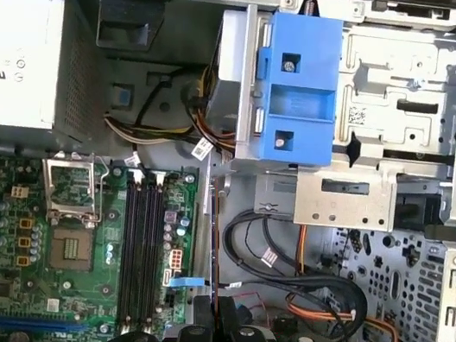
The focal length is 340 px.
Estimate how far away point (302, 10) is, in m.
0.192
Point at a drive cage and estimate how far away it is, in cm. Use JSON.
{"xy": [364, 212], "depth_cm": 20.1}
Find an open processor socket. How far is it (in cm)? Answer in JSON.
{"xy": [71, 244], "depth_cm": 33.7}
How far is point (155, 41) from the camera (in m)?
0.285
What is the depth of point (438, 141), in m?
0.203
